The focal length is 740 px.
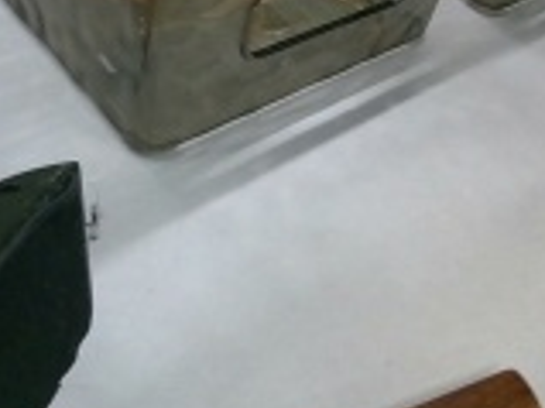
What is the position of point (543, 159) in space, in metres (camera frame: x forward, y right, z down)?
(0.288, 0.107, -0.018)

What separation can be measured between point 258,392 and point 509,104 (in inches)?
6.71

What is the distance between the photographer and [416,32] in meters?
0.315

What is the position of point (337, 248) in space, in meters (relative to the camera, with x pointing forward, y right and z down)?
(0.241, 0.021, 0.014)

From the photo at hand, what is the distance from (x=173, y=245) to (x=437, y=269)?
0.086 meters

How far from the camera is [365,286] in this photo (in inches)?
9.24

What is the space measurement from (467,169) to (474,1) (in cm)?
11.3

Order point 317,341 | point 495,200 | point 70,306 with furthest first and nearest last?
1. point 495,200
2. point 317,341
3. point 70,306

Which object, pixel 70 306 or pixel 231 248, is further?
pixel 231 248

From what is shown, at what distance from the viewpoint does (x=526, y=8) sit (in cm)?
35.5

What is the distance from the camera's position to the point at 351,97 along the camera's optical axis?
0.287m

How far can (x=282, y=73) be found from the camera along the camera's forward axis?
0.263 metres

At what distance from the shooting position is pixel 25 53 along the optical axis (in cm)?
26.9

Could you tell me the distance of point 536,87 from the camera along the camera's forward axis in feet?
1.036

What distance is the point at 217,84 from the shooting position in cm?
24.0

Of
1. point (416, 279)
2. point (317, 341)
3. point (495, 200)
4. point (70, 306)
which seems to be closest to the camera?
point (70, 306)

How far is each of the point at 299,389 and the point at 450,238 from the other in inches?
3.14

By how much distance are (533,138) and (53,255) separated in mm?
249

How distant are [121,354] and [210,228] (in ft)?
0.166

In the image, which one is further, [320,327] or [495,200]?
[495,200]

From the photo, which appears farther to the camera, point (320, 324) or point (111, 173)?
point (111, 173)

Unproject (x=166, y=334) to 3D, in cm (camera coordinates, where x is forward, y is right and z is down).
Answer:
(21.1, -2.9, 3.6)

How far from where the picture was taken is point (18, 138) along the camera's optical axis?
0.244m
